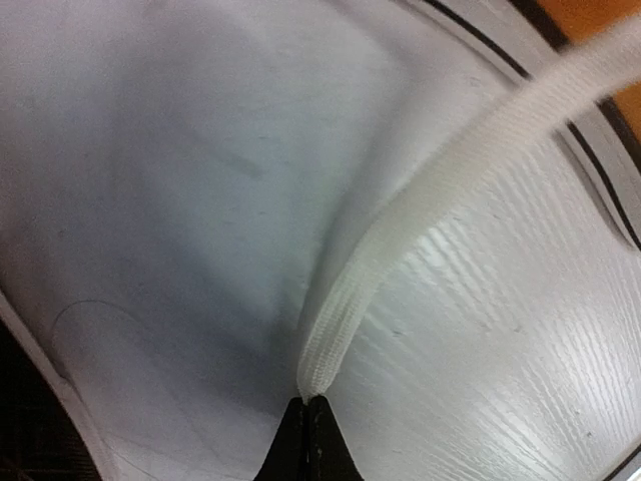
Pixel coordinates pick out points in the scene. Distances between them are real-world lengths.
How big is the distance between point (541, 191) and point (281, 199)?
0.072 meters

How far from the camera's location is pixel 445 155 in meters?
0.078

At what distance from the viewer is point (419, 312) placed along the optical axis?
8.7 cm

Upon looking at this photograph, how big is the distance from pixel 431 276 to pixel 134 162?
0.267 ft

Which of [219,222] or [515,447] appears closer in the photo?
[219,222]

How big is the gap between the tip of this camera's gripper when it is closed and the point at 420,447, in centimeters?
4.4

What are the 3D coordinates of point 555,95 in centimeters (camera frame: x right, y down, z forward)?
(7.0, -3.9, 7.5)

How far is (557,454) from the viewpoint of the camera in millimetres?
108

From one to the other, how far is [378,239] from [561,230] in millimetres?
58

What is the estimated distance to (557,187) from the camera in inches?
3.17

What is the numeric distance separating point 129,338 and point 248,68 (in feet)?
0.264

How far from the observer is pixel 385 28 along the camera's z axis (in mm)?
71

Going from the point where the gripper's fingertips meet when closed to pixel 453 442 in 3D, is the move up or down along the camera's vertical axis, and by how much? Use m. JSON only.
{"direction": "down", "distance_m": 0.023}

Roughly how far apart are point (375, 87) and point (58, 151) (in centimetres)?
8.6

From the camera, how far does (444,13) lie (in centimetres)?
7.0

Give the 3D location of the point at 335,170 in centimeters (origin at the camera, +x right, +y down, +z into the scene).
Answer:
(0.5, -1.5, 7.9)

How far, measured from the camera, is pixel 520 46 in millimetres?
71

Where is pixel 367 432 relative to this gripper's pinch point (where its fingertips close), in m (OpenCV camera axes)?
(0.018, 0.012, 0.003)

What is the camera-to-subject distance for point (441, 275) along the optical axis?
0.085 m

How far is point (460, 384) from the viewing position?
0.094m

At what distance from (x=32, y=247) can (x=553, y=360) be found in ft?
0.577

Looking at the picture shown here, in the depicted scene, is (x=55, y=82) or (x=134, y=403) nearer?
(x=55, y=82)

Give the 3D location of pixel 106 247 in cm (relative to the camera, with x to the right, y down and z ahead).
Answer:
(-5.6, 0.3, 8.1)

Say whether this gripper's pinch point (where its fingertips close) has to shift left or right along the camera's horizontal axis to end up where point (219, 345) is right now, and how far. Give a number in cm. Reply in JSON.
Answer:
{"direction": "left", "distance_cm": 2.6}

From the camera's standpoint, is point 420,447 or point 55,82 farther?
point 420,447
